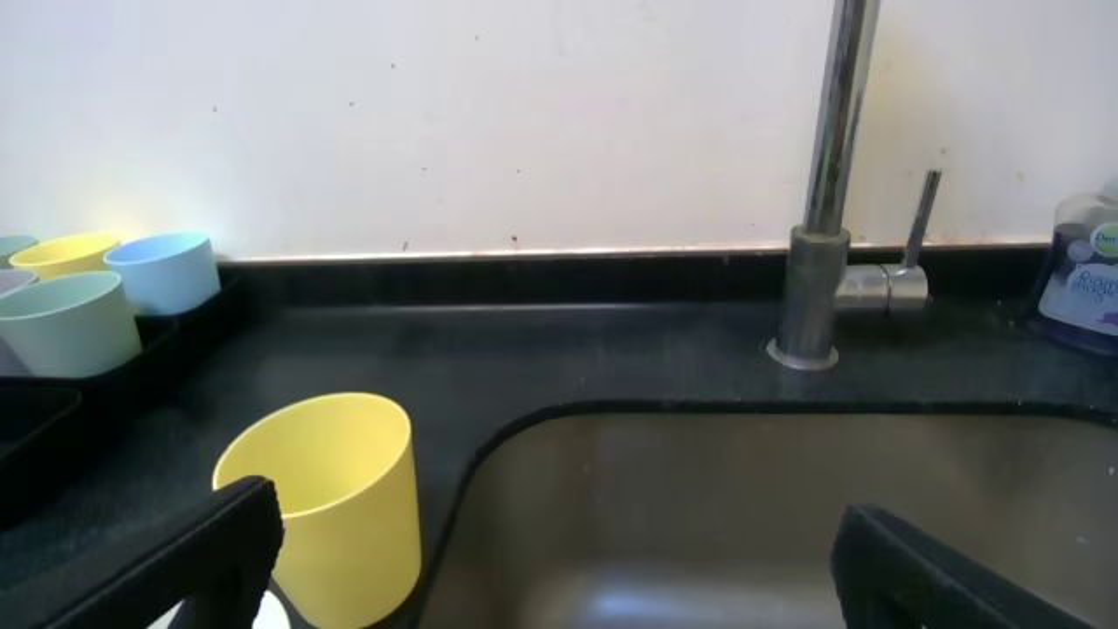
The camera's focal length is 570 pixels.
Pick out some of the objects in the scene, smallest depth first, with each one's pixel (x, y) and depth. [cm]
- yellow cup: [341, 465]; 27.5 cm
- black tray: [49, 427]; 33.1 cm
- metal faucet: [820, 282]; 37.4 cm
- light green cup: [81, 324]; 38.0 cm
- soap bottle: [1075, 296]; 40.0 cm
- metal sink: [645, 521]; 42.2 cm
- light blue cup: [168, 273]; 45.3 cm
- yellow cup: [67, 255]; 49.6 cm

